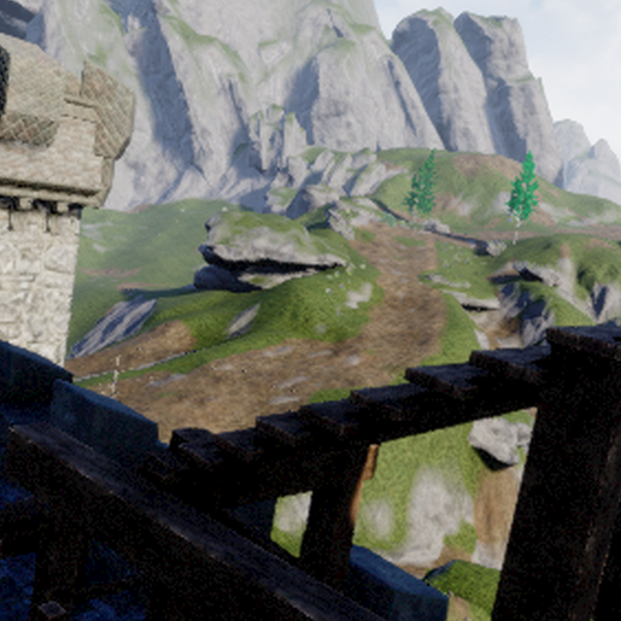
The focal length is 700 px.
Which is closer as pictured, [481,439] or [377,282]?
[481,439]

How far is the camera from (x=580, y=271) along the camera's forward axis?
7190 cm

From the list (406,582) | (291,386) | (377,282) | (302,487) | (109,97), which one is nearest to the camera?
(302,487)

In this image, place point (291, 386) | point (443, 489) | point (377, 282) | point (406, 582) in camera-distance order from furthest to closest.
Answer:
point (377, 282)
point (291, 386)
point (443, 489)
point (406, 582)

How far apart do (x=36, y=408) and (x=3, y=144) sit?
6.77m

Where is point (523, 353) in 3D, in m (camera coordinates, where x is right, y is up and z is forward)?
(1.01, -0.20, 3.25)

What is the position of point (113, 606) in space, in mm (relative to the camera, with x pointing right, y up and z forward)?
(-2553, -3910, 9567)

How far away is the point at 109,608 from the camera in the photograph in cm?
951

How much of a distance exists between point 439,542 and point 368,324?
20135mm

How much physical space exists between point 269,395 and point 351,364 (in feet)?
23.0

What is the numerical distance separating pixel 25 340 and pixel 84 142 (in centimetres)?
530

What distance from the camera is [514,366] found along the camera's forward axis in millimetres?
2947

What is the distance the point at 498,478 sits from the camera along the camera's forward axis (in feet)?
135

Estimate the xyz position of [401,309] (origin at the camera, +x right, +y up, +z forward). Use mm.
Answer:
(7919, 58, 59199)

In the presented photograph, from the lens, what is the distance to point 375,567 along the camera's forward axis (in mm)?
7720

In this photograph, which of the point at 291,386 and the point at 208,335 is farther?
the point at 208,335

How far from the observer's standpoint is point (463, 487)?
40432 mm

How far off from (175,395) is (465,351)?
2129 cm

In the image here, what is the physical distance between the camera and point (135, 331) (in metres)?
64.6

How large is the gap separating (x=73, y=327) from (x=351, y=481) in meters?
74.4

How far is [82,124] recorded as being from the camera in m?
18.2

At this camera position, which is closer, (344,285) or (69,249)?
(69,249)

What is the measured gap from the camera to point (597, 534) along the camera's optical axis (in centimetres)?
283
